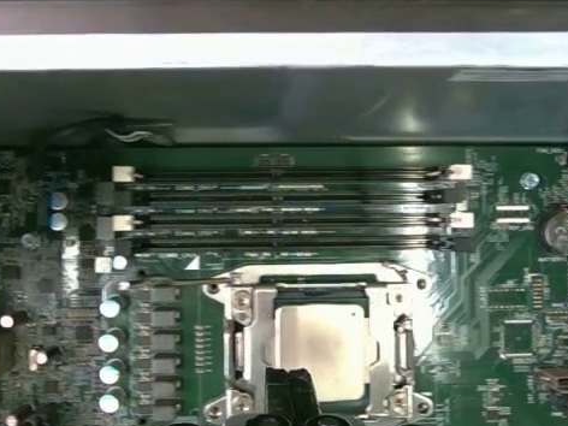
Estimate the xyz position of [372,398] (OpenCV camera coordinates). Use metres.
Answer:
(0.039, 0.081, 0.213)

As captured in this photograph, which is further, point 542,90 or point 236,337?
point 236,337

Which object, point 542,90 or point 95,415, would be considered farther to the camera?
point 95,415

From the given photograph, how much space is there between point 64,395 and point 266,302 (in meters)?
0.100

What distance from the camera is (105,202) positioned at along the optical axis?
0.206 m

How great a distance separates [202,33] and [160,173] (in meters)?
0.151

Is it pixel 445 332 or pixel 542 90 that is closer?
pixel 542 90

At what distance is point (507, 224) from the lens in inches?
8.85

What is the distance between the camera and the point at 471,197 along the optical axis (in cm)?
22.4

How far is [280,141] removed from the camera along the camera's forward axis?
20.7 cm

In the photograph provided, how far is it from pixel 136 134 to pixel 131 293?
0.071m

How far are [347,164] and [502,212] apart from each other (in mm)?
76

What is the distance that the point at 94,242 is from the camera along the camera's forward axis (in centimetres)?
21.0

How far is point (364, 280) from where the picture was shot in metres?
0.216

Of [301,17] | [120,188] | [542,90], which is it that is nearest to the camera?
[301,17]

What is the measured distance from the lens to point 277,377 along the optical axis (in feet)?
0.496

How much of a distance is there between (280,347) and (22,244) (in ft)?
0.408

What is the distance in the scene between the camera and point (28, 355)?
0.681ft

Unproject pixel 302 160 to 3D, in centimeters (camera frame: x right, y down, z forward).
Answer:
(0.8, -2.4, 21.6)

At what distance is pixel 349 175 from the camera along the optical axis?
8.57 inches

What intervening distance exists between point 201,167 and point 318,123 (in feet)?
0.211

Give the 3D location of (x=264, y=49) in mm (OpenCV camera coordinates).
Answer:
(-3, -23, 67)

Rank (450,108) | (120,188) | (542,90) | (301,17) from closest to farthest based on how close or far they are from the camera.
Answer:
(301,17) → (542,90) → (450,108) → (120,188)
